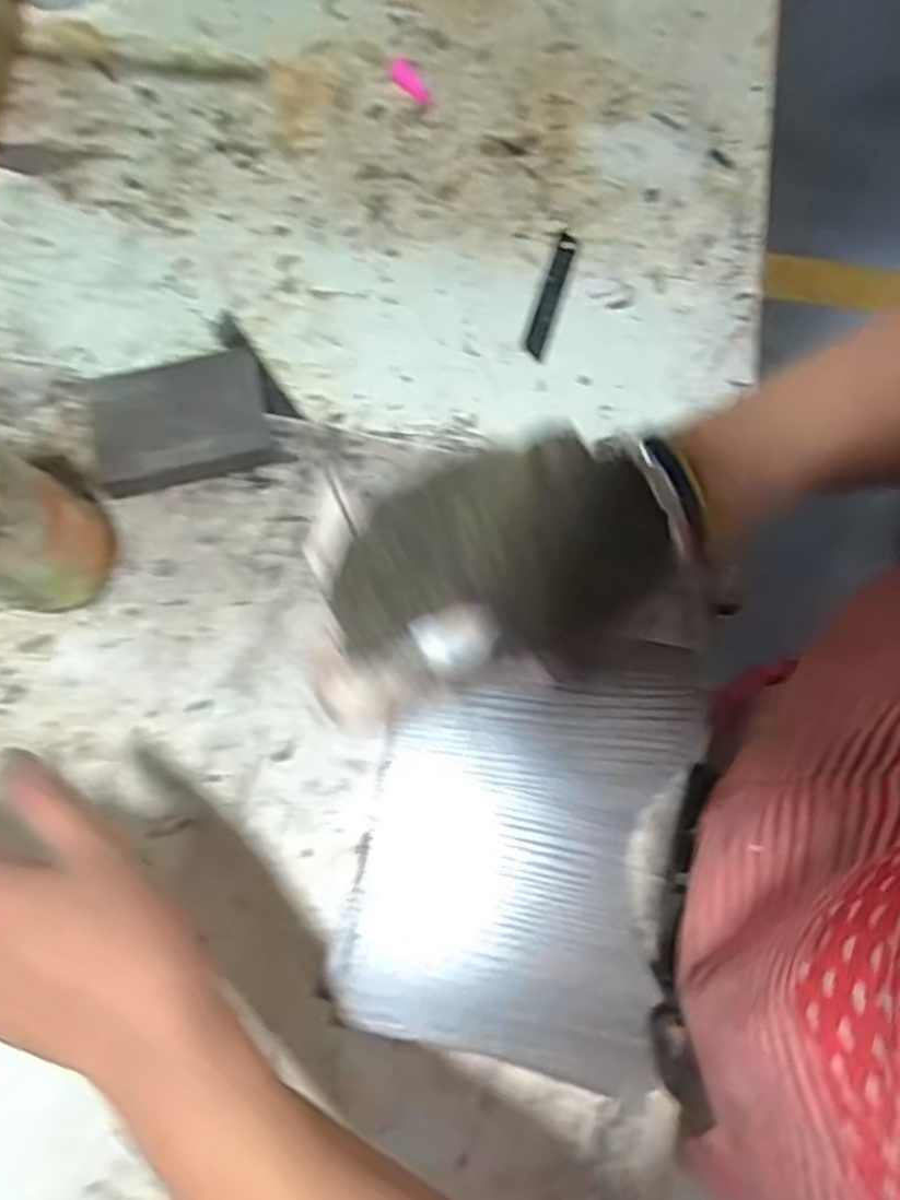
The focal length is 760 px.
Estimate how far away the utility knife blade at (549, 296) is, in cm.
51.0
